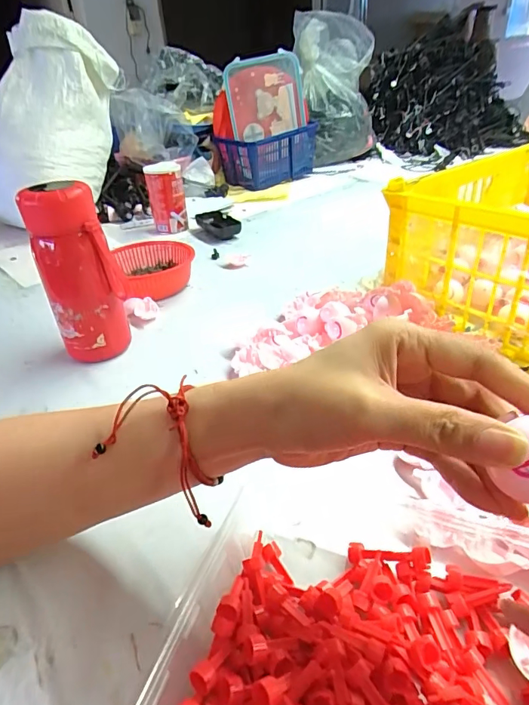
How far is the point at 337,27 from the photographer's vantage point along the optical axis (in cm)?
111.0

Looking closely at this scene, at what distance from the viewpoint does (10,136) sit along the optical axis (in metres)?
0.765

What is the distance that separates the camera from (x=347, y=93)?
1152 millimetres

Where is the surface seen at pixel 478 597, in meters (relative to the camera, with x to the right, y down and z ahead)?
(0.116, 0.133, 0.245)

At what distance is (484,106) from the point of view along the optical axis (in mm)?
1274

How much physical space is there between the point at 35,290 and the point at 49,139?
1.188ft

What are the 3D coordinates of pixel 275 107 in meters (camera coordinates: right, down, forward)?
(0.024, -0.558, 1.030)

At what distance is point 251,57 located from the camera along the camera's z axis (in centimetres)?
96.2

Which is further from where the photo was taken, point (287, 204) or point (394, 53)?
point (394, 53)

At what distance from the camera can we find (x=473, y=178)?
21.60 inches

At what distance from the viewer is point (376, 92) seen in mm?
1266

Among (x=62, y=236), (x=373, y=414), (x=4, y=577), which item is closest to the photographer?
(x=373, y=414)

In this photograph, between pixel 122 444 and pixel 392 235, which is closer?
pixel 122 444

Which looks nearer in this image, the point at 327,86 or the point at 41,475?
the point at 41,475

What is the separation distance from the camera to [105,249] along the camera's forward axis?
17.17 inches

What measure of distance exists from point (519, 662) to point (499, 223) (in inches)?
12.92

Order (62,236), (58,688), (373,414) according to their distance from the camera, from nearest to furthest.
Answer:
(373,414)
(58,688)
(62,236)

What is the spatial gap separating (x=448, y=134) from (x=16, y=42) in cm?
100.6

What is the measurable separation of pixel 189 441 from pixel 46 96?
0.788m

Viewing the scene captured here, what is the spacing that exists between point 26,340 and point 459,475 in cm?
51.7

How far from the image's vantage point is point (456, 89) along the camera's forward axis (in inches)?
47.43

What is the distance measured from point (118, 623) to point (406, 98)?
1.381m

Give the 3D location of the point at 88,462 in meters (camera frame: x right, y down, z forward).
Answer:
(-0.092, 0.058, 0.236)
